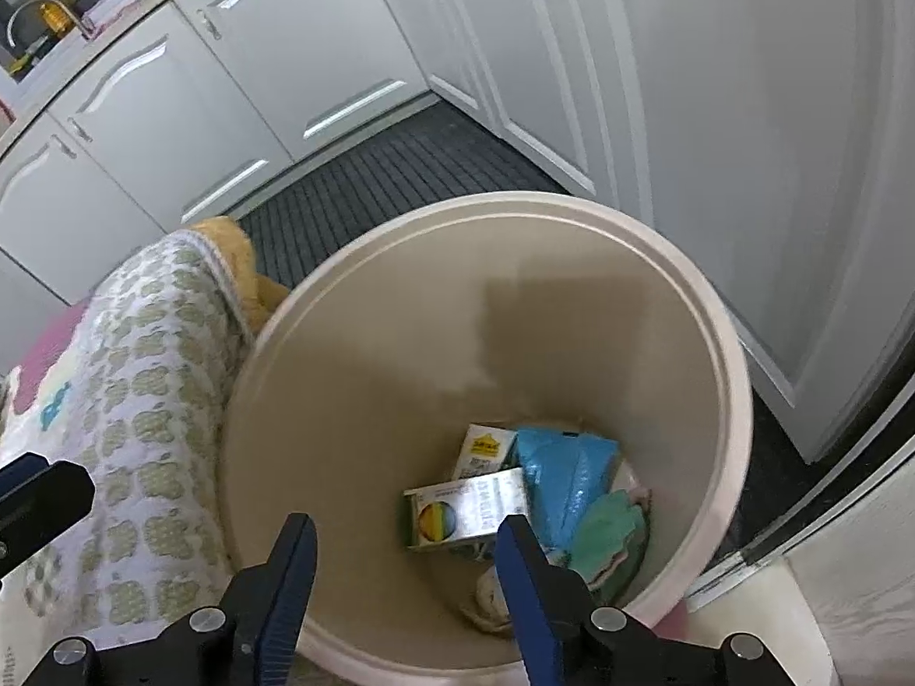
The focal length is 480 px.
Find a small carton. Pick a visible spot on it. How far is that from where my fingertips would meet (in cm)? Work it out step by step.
Where the fingertips would meet: at (401, 538), depth: about 12.9 cm
Small carton: at (461, 512), depth: about 38.8 cm
Ahead = object depth - fingertip depth = 38.8 - 12.9 = 25.9 cm
Right of the fingertips: about 5.2 cm
Down from the fingertips: about 5.1 cm
Total distance = sqrt(ahead^2 + right^2 + down^2) = sqrt(25.9^2 + 5.2^2 + 5.1^2) = 26.9 cm
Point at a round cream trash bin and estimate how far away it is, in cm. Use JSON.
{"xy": [508, 308], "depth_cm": 32.4}
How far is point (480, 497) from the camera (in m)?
0.39
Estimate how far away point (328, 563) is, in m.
0.28
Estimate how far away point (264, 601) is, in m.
0.08
